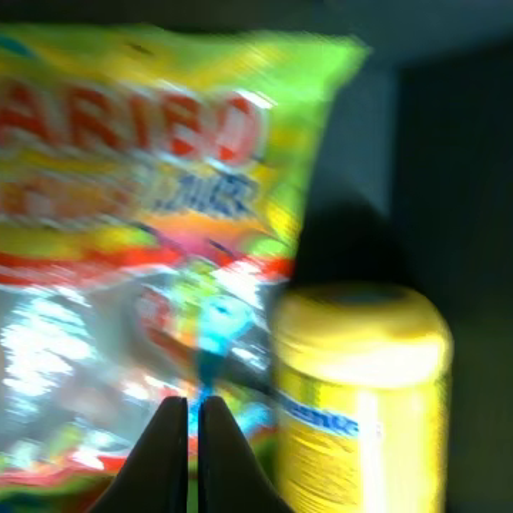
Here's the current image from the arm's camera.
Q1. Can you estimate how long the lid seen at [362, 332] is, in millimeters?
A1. 57

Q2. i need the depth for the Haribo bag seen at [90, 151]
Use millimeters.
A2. 156

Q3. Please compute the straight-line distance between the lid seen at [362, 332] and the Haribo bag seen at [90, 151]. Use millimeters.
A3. 107

